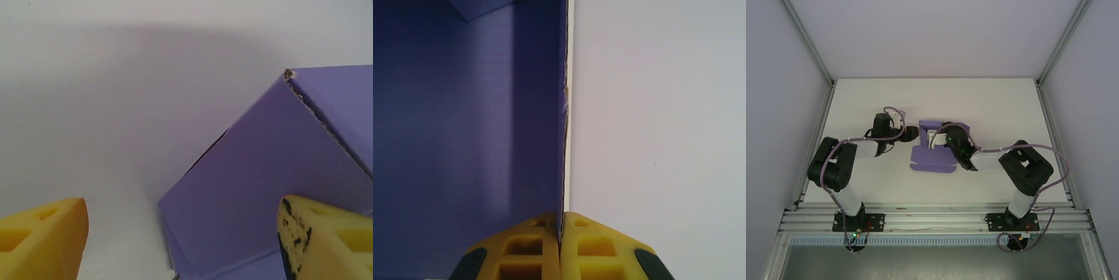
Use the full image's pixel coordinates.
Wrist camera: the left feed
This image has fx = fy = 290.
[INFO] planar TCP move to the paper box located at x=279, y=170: 3.0 cm right, 1.2 cm up.
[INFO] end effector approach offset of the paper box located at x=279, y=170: 0.6 cm.
